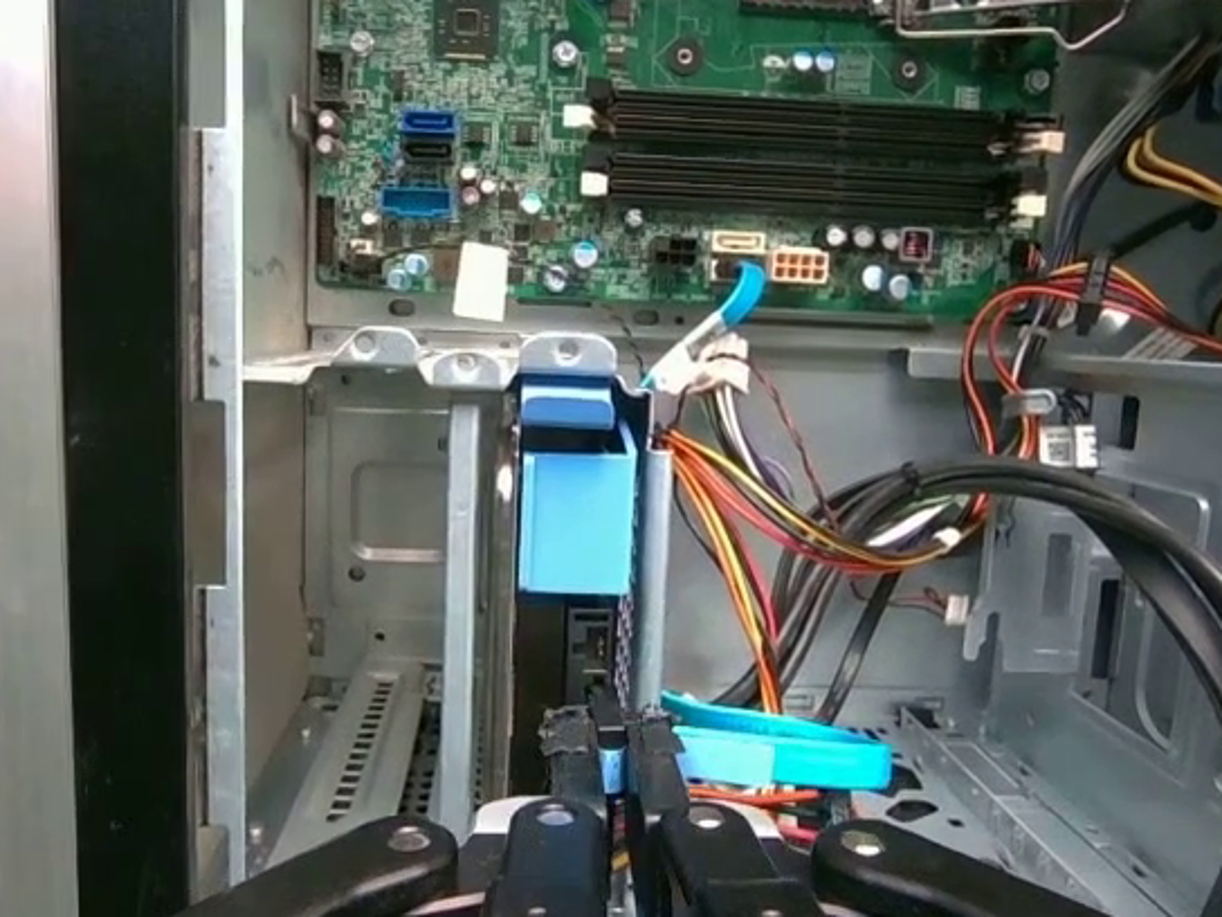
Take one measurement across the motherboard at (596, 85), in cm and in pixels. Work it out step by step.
Real size ≈ 24.2 cm
Opposite edges: (315, 74), (1049, 105)
Size in pixels = √((1049 − 315)² + (105 − 74)²) = 735 px
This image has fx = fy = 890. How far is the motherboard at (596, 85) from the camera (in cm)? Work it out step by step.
Distance = focal length × real size ÷ size in pixels = 890 × 24.2 ÷ 735 = 29.3 cm
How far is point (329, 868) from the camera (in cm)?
10.0
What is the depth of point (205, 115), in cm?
14.3
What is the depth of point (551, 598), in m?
0.17
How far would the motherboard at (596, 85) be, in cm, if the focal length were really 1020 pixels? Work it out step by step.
Distance = focal length × real size ÷ size in pixels = 1020 × 24.2 ÷ 735 = 33.6 cm
